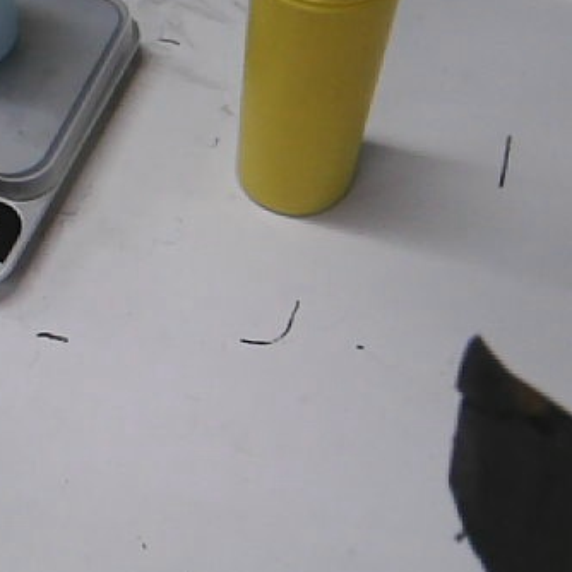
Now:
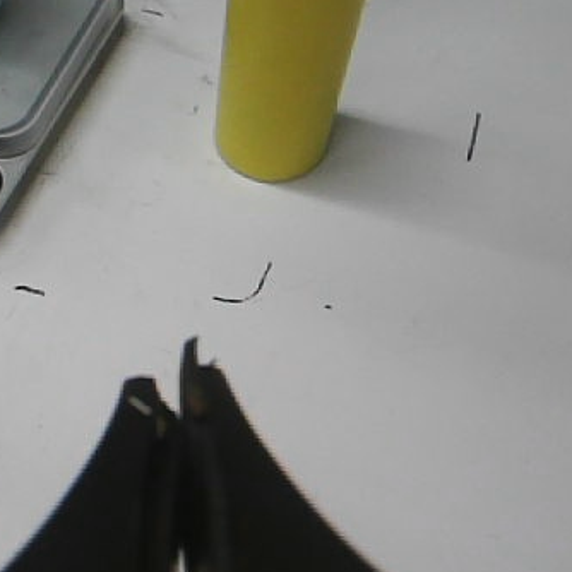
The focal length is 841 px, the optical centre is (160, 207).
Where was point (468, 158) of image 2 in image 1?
[500, 185]
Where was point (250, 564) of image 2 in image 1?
on the gripper
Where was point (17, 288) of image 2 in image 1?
[40, 335]
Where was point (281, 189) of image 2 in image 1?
[307, 223]
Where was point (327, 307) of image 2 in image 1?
[359, 347]
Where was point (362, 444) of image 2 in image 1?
[402, 494]
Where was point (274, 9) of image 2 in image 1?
[296, 46]
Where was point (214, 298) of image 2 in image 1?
[242, 341]
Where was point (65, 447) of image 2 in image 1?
[94, 505]
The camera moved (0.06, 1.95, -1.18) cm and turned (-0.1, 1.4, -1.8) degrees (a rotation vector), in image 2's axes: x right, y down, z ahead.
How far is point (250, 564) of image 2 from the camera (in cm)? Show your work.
In image 1: it moves with the camera, so can't triangulate
Depth ~ 7.0 cm
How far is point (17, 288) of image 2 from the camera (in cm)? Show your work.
In image 1: (40, 335)
Lens distortion: small
Without the rotation = (40, 335) rotated by (0.1, -1.4, 1.8) degrees = (15, 330)
Disparity in y = 330 - 288 = 42 px
Pixels from centre = 330 - 207 = 123 px
Depth = (focal length * move down - pixels from centre * move ahead) / disparity = (841 * 1.95 - 123 * (-1.18)) / 42 = (1639.95 - (-145.14)) / 42 = 1785.09 / 42 = 42.5 cm
